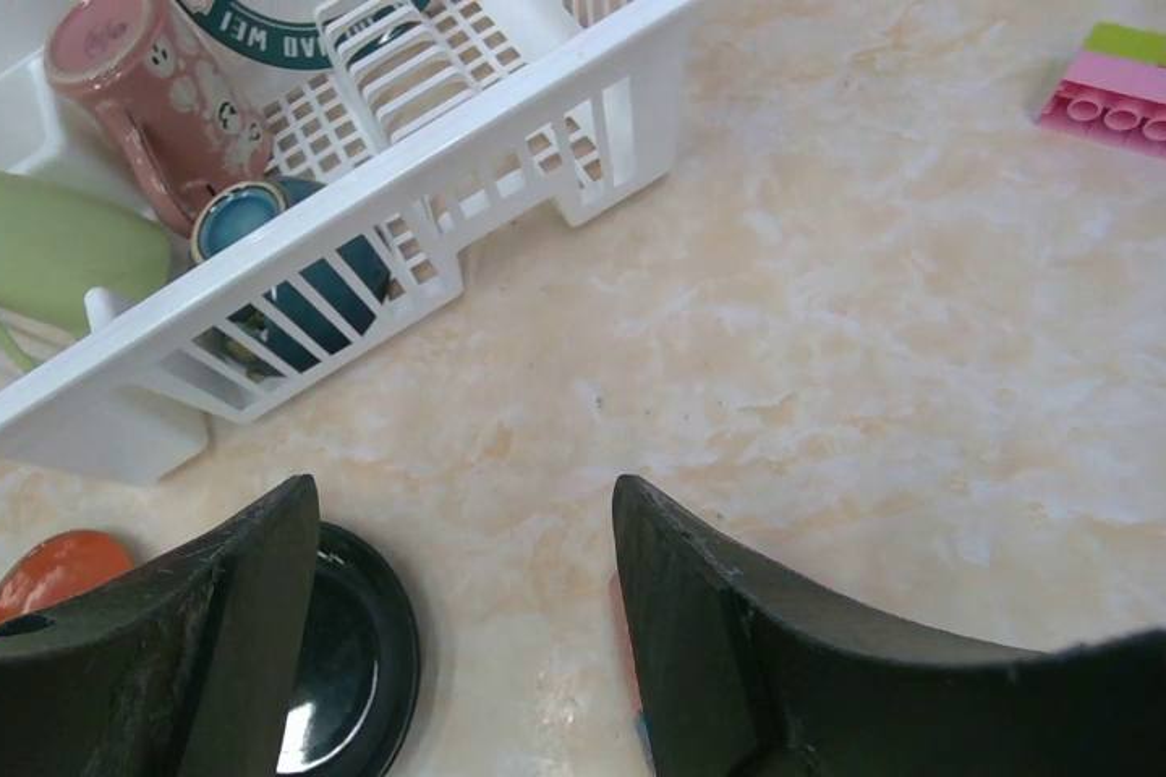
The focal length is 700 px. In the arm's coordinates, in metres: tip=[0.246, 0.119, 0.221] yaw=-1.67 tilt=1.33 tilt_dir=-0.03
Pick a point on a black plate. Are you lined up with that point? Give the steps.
Black plate: pixel (353, 700)
Going straight down, the gripper lands at: (597, 622)
Gap right in the picture ≈ -0.119 m
Gap up in the picture ≈ -0.032 m
Picture right, in the arm's axes = (cos(yaw), sin(yaw)) = (cos(-1.67), sin(-1.67)) = (-0.099, -0.995)
Picture up, in the arm's axes = (-sin(yaw), cos(yaw)) = (0.995, -0.099)
Move = gap right × picture right + gap up × picture up = -0.119 × (-0.099, -0.995) + (-0.032) × (0.995, -0.099) = (-0.020, 0.122) m
Goal = tip + move = (0.246, 0.119) + (-0.020, 0.122) = (0.226, 0.241) m
Distance to move = √((-0.020)² + 0.122²) = 0.124 m
Lined up (within 0.02 m)? 0.124 ≥ 0.02, so no
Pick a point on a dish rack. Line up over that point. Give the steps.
Dish rack: pixel (491, 106)
Going straight down, the gripper lands at: (597, 622)
Gap right in the picture ≈ -0.008 m
Gap up in the picture ≈ 0.176 m
Picture right, in the arm's axes = (cos(yaw), sin(yaw)) = (cos(-1.67), sin(-1.67)) = (-0.099, -0.995)
Picture up, in the arm's axes = (-sin(yaw), cos(yaw)) = (0.995, -0.099)
Move = gap right × picture right + gap up × picture up = -0.008 × (-0.099, -0.995) + 0.176 × (0.995, -0.099) = (0.176, -0.009) m
Goal = tip + move = (0.246, 0.119) + (0.176, -0.009) = (0.422, 0.110) m
Distance to move = √(0.176² + (-0.009)²) = 0.176 m
Already lined up (within 0.02 m)? 0.176 ≥ 0.02, so no
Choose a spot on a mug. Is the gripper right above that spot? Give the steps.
Mug: pixel (133, 68)
Going straight down, the gripper lands at: (597, 622)
Gap right in the picture ≈ -0.220 m
Gap up in the picture ≈ 0.288 m
Picture right, in the arm's axes = (cos(yaw), sin(yaw)) = (cos(-1.67), sin(-1.67)) = (-0.099, -0.995)
Picture up, in the arm's axes = (-sin(yaw), cos(yaw)) = (0.995, -0.099)
Move = gap right × picture right + gap up × picture up = -0.220 × (-0.099, -0.995) + 0.288 × (0.995, -0.099) = (0.308, 0.190) m
Goal = tip + move = (0.246, 0.119) + (0.308, 0.190) = (0.554, 0.309) m
Distance to move = √(0.308² + 0.190²) = 0.362 m
Lined up (within 0.02 m)? 0.362 ≥ 0.02, so no
